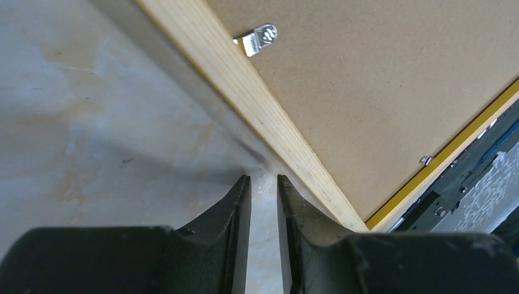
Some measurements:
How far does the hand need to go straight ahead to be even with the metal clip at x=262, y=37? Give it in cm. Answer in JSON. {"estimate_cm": 1.7}
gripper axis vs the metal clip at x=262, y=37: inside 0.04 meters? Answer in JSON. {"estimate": false}
